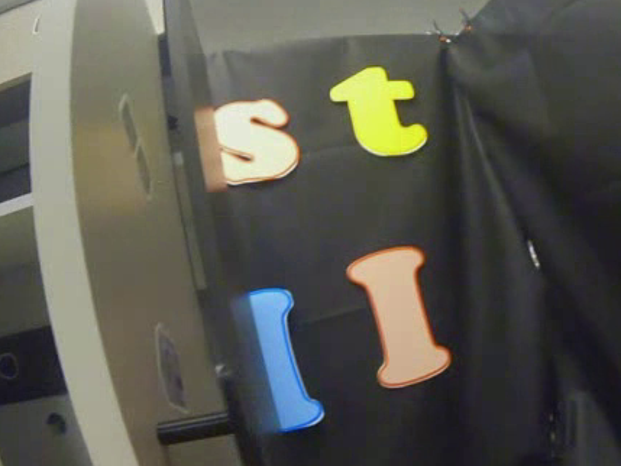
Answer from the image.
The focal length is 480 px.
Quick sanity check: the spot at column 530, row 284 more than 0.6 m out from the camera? Yes
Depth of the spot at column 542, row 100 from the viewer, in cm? 80.0
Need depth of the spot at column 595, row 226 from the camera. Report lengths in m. 0.708
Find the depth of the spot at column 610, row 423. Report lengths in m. 0.702
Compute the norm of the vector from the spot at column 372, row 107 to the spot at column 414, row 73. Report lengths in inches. 7.3
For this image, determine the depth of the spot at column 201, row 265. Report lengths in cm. 34.1
